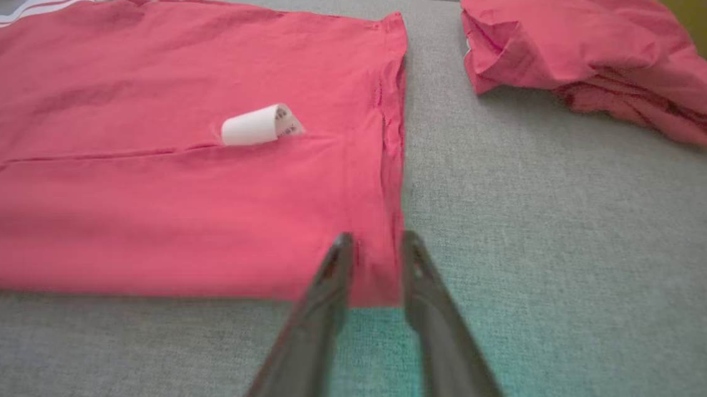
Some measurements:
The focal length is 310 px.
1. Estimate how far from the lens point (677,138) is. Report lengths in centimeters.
Its depth is about 17.4 centimeters.
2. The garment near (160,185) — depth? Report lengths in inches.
That's 5.7 inches.
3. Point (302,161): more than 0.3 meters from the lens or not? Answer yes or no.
no
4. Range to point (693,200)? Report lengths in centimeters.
Point (693,200) sits about 14.9 centimeters away.
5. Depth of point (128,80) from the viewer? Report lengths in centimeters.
Estimated at 19.2 centimeters.
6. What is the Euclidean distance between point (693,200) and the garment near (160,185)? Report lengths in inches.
Approximately 10.7 inches.
